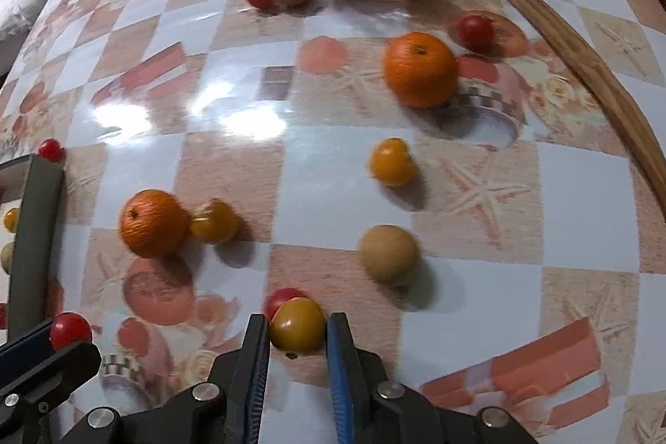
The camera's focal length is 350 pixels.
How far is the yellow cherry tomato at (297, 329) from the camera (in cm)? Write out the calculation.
Actual size: about 2.0 cm
Edges: (297, 297), (297, 355)
Size in the image = 355 - 297 = 58 px
Distance = focal length * actual size / size in the image = 350 * 2.0 / 58 = 12.1 cm
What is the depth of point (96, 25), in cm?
27.2
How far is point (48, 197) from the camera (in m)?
0.215
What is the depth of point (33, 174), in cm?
19.8
